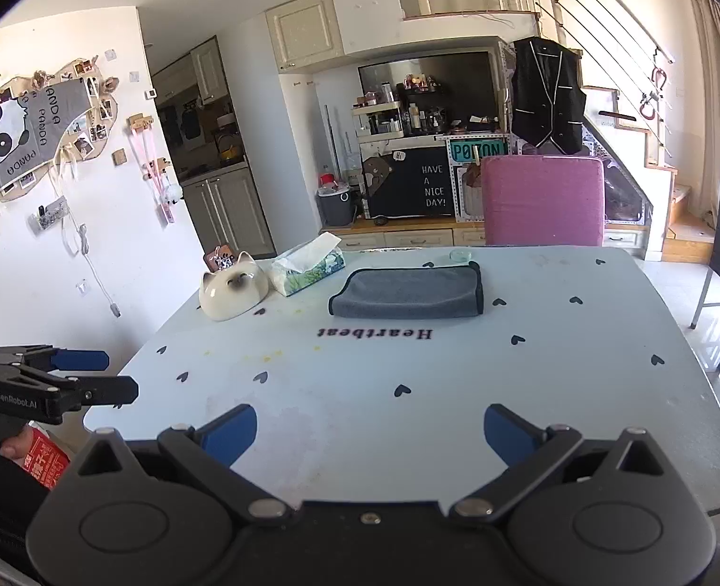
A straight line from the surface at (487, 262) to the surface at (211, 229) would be 2.7 metres long.
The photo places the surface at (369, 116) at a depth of 2.2 metres.
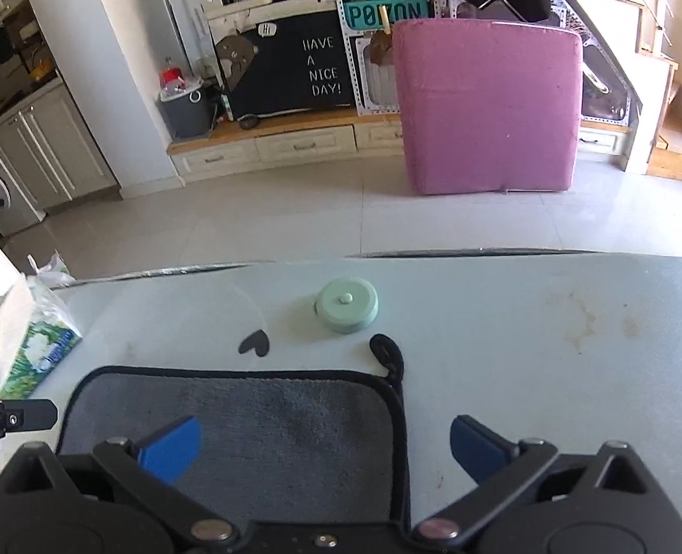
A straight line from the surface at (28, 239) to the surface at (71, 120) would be 1.1 metres long.
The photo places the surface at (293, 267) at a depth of 0.4 metres.
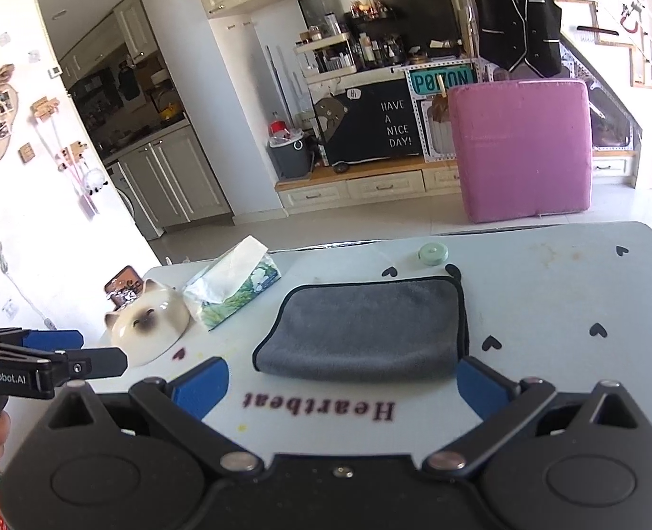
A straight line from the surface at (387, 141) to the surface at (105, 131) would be 2.7 metres long.
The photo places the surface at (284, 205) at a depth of 2.4 metres.
